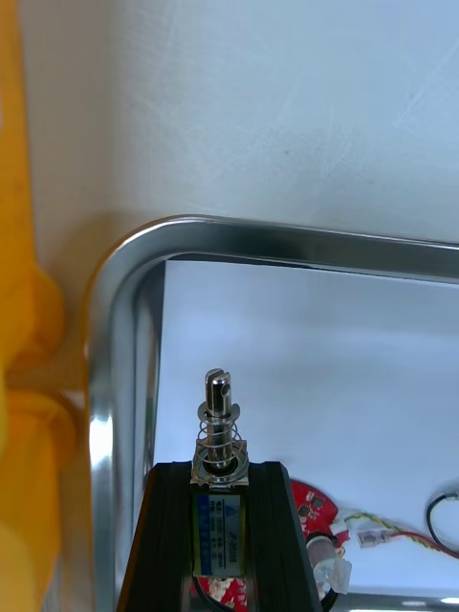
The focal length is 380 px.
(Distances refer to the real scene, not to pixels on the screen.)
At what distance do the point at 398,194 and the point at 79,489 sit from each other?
0.677 feet

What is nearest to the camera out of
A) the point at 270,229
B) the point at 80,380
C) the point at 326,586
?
the point at 270,229

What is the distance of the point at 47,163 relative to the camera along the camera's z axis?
0.140 metres

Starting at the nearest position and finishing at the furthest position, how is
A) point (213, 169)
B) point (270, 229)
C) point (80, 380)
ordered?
point (270, 229) < point (213, 169) < point (80, 380)

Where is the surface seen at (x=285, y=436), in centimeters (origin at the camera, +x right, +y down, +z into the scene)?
(3.3, 7.0, 18.8)

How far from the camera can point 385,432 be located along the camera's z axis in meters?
0.190

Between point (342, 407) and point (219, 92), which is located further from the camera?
point (342, 407)

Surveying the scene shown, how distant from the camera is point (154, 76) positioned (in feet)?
0.431

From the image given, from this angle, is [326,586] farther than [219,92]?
Yes

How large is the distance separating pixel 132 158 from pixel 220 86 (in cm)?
4.1

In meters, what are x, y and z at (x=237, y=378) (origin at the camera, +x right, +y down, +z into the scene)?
(0.008, 0.038, 0.175)

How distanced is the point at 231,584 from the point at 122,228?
204 mm

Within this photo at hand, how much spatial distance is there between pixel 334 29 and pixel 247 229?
7.7cm

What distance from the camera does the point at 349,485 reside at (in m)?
0.202

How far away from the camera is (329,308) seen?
164 millimetres

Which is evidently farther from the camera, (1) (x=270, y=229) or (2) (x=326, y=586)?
(2) (x=326, y=586)

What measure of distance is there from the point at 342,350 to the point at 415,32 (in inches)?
4.93

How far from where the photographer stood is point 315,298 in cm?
16.2

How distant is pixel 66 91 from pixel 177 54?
0.041m

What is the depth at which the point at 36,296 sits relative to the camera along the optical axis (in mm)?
150

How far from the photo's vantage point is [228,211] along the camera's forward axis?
149 millimetres

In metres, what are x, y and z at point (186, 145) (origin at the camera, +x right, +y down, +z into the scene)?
(-0.012, -0.056, 0.140)

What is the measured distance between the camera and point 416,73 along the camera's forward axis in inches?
5.30
